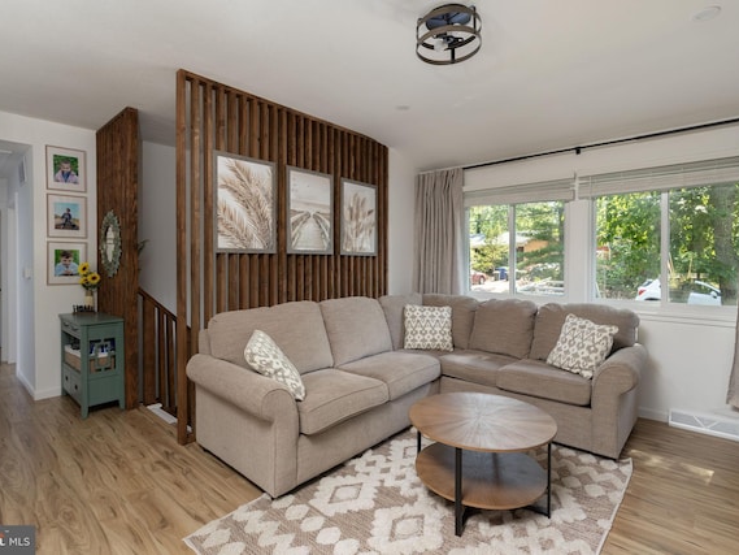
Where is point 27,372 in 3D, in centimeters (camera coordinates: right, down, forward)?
(-340, 94, 388)

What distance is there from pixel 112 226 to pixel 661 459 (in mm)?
4637

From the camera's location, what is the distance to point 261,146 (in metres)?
3.08

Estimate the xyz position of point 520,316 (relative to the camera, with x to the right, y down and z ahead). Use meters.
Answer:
(1.34, 0.35, 3.58)

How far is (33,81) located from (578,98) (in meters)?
3.82

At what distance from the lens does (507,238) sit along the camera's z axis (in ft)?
14.4

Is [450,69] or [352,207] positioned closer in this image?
[450,69]

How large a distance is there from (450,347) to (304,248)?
5.35 ft

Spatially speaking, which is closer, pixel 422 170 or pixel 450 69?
pixel 450 69

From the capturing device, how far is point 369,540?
5.94 ft

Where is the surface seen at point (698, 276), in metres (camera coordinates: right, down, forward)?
(2.70, -0.01, 3.33)

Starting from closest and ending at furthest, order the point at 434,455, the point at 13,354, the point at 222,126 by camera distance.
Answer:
the point at 434,455 < the point at 222,126 < the point at 13,354

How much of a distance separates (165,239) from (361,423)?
307cm

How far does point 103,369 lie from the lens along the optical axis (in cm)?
329

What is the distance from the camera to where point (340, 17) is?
197cm

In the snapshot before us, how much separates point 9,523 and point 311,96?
305 centimetres

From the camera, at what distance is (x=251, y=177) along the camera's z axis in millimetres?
2995

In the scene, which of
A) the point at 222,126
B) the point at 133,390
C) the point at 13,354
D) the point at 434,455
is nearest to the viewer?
the point at 434,455

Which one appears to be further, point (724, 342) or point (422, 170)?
point (422, 170)

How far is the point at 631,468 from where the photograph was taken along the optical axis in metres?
2.52

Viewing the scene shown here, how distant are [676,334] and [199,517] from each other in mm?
3734

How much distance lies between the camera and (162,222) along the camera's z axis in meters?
4.23

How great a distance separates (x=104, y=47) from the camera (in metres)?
2.26
